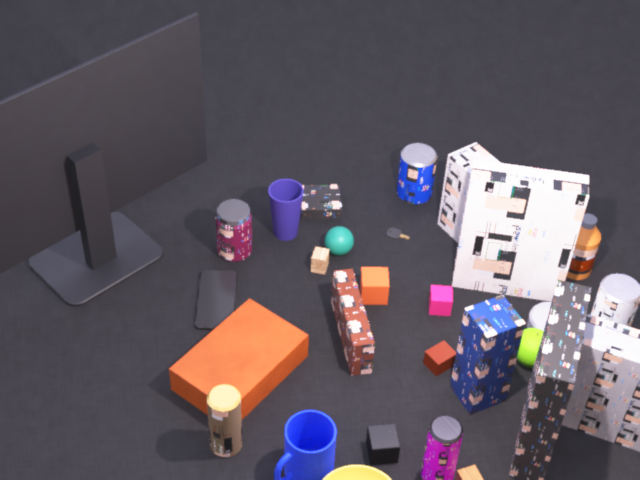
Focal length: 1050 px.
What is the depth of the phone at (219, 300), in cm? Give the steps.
Actual span ≈ 7.0 cm
Opposite edges: (198, 298), (235, 302)
Span in the image = √((235 − 198)² + (302 − 298)²) = 37 px
Depth = focal length × actual span / span in the image = 1050 × 7.0 / 37 = 198.6 cm
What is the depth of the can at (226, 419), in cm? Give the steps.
Actual span ≈ 5.1 cm
Opposite edges: (208, 421), (240, 419)
Span in the image = √((240 − 208)² + (421 − 419)²) = 32 px
Depth = focal length × actual span / span in the image = 1050 × 5.1 / 32 = 167.3 cm
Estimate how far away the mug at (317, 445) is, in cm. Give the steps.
Actual span ≈ 7.8 cm
Opposite edges: (285, 445), (335, 445)
Span in the image = 335 − 285 = 50 px
Depth = focal length × actual span / span in the image = 1050 × 7.8 / 50 = 163.8 cm
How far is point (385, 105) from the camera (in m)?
2.431
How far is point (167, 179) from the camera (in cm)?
206.6
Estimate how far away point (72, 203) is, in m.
1.915
